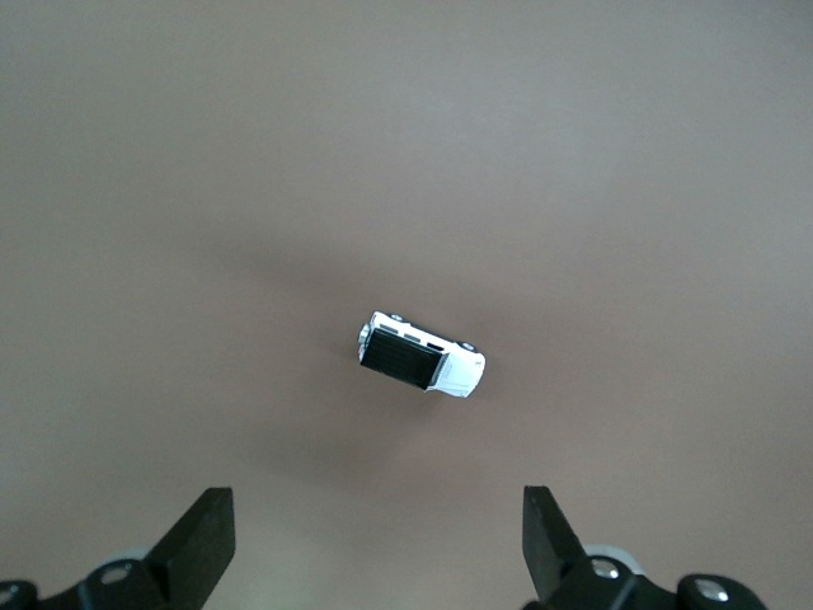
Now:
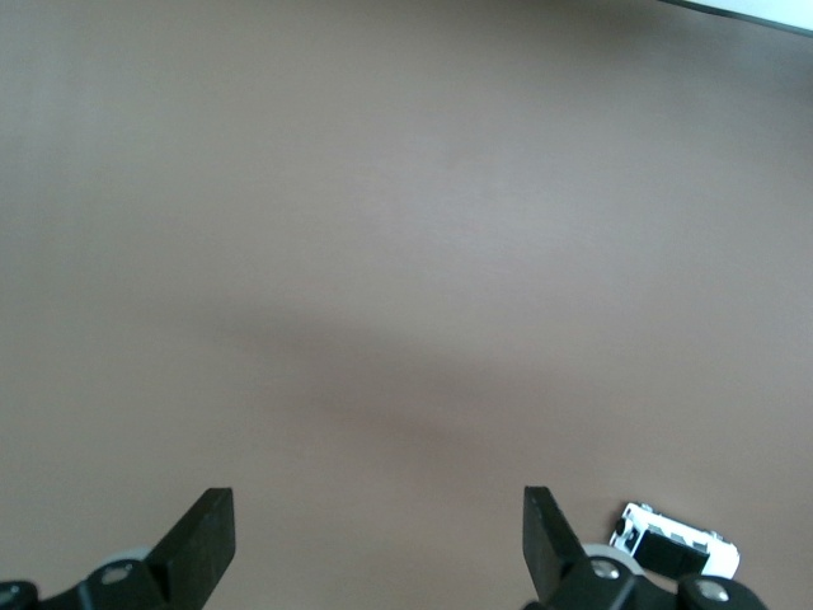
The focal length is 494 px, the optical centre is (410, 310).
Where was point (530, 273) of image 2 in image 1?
[479, 136]
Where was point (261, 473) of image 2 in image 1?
[200, 349]
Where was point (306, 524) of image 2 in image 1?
[249, 400]
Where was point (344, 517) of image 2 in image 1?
[287, 393]
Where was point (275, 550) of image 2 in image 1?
[218, 426]
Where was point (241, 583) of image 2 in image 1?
[187, 457]
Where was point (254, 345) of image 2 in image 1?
[185, 213]
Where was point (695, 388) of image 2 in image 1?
[646, 263]
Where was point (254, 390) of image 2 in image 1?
[188, 263]
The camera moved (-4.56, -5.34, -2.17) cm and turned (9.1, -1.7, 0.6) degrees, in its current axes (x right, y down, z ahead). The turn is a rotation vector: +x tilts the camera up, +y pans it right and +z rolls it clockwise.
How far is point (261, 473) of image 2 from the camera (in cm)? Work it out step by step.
Same point in image 1: (200, 349)
Lens distortion: small
With the camera's turn undone = (200, 349) rotated by (-9.1, 1.7, -0.6) degrees = (213, 431)
Disparity in x = 213 - 261 = -48 px
Pixels from centre = 213 - 410 = -197 px
Depth = (focal length * move right - pixels from centre * move ahead) / disparity = (494 * (-4.56) - (-197) * (-2.17)) / (-48) = (-2252.64 - 427.49) / (-48) = -2680.13 / (-48) = 55.8 cm
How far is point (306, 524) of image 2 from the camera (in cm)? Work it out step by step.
Same point in image 1: (249, 400)
Lens distortion: small
With the camera's turn undone = (249, 400) rotated by (-9.1, 1.7, -0.6) degrees = (260, 485)
Disparity in x = 260 - 306 = -46 px
Pixels from centre = 260 - 410 = -150 px
Depth = (focal length * move right - pixels from centre * move ahead) / disparity = (494 * (-4.56) - (-150) * (-2.17)) / (-46) = (-2252.64 - 325.5) / (-46) = -2578.14 / (-46) = 56.0 cm
